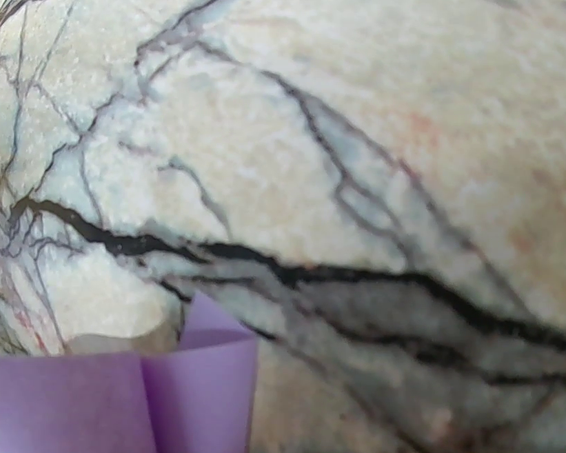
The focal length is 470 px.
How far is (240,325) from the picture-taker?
8.6 centimetres

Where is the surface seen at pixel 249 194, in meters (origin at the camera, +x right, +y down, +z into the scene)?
(-0.006, -0.006, 0.084)

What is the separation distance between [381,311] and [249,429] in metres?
0.037

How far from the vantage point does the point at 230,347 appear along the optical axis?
0.086 meters

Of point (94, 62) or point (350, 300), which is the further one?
point (94, 62)

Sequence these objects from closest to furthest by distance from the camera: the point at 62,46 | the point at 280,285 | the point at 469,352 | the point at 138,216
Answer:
the point at 469,352 < the point at 280,285 < the point at 138,216 < the point at 62,46

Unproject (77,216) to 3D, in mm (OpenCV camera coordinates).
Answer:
(-58, -4, 123)

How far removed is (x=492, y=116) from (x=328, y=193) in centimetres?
3.0

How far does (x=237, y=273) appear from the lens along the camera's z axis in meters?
0.086

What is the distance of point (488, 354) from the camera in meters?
0.058

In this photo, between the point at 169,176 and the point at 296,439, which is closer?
the point at 296,439

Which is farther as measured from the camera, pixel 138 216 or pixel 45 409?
pixel 138 216

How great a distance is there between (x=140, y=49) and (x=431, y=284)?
0.086m

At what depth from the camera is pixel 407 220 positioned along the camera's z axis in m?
0.066

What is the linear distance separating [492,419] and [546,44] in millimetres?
53

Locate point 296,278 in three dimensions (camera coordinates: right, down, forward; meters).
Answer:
(0.002, 0.009, 0.078)

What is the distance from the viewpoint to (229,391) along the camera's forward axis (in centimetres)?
8.5

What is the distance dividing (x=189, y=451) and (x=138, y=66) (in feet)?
0.295

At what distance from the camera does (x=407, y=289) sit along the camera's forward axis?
6.6cm

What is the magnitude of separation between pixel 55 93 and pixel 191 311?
0.091 m

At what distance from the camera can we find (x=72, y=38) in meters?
0.128

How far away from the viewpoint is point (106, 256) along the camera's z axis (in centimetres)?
11.4

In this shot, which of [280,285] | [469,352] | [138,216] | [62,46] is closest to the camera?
[469,352]
